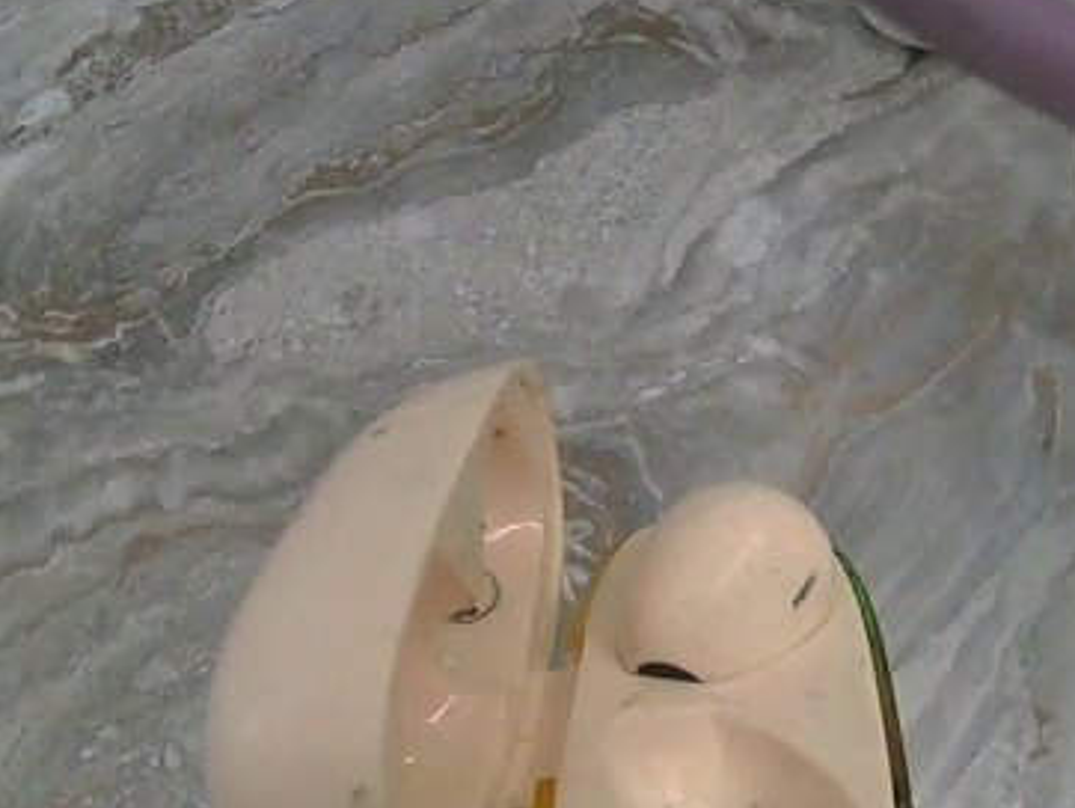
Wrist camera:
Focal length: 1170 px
From the image, the width of the pale whitish-beige earbud near 734,583 is estimated at 1.4 centimetres.
The range from the camera to the pale whitish-beige earbud near 734,583 is 8.0 centimetres.
The camera sees the lid near 378,690 at a depth of 5.7 centimetres.
